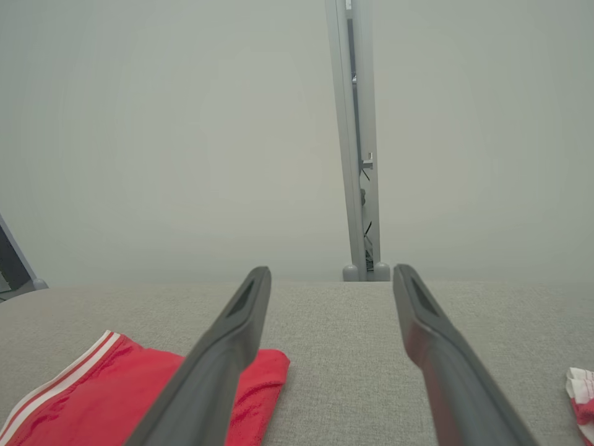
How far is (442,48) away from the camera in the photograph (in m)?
0.550

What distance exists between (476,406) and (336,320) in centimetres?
31.1

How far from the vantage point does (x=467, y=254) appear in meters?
0.656

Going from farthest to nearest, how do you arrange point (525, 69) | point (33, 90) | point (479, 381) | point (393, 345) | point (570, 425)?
point (33, 90) → point (525, 69) → point (393, 345) → point (570, 425) → point (479, 381)

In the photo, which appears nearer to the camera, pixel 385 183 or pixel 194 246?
pixel 385 183

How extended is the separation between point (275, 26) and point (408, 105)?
0.974 feet

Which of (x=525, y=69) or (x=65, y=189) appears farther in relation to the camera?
(x=65, y=189)

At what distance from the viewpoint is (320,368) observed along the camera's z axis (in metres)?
0.288

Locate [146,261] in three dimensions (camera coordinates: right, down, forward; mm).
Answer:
(-410, 106, 872)

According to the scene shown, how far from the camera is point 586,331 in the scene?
0.276 metres

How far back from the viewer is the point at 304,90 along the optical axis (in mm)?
638

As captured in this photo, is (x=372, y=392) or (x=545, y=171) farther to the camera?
(x=545, y=171)

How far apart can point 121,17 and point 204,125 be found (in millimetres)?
260

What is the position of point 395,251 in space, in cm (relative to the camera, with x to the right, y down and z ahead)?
(23.1, 6.6, 70.3)

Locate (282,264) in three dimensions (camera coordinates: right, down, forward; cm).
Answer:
(-3.8, 10.5, 77.8)

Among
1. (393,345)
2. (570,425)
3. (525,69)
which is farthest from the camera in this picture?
(525,69)

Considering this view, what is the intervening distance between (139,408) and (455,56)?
683 mm

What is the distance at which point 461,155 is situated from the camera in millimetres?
596

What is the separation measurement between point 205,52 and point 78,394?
63.4cm

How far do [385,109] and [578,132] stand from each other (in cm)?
36.3

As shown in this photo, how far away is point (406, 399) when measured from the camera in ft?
0.788

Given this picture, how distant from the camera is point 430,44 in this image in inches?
21.82

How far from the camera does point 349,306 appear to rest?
38.0cm
